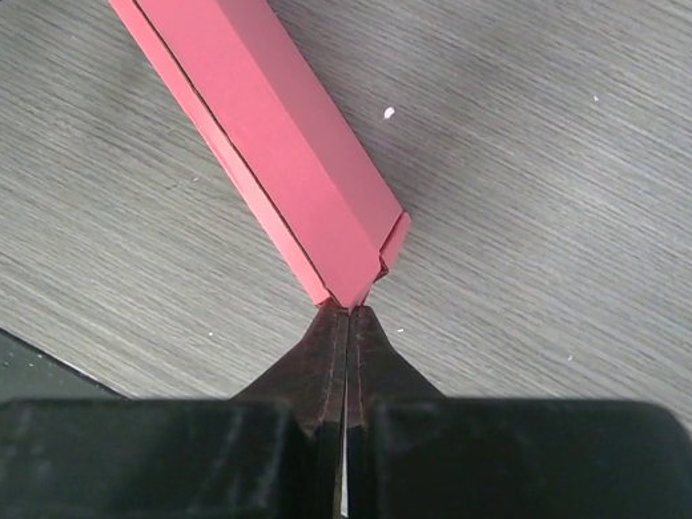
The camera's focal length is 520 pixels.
nearest pick (the point at 454,499, the point at 455,181): The point at 454,499.
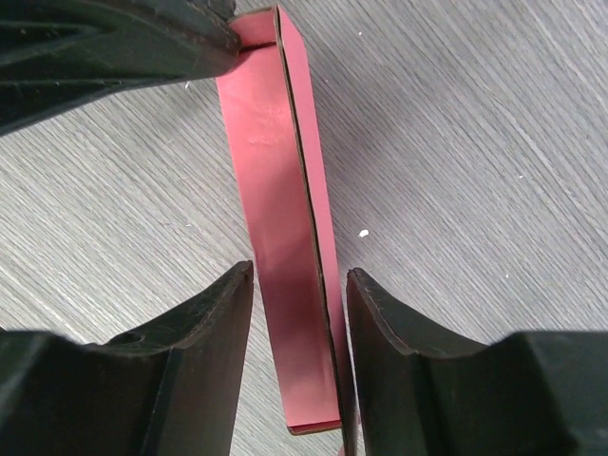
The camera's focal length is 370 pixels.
nearest pick (the point at 330,297, the point at 431,270): The point at 330,297.
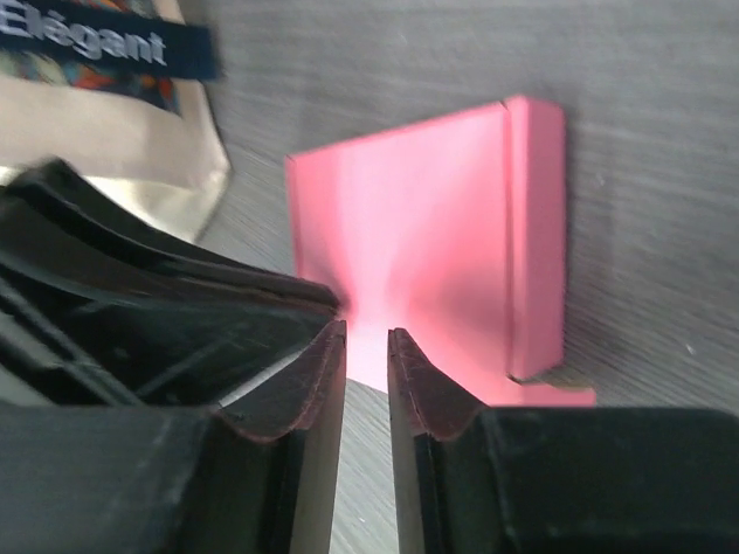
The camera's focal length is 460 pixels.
nearest pick (the point at 423,75, the point at 719,281): The point at 719,281.
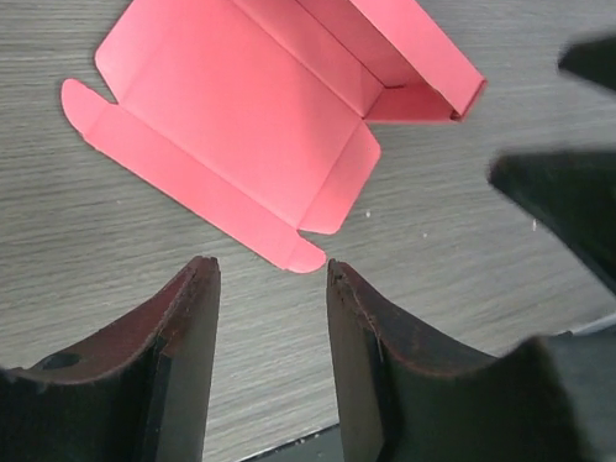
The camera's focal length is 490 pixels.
nearest pick (the point at 452,184, the point at 521,310): The point at 452,184.
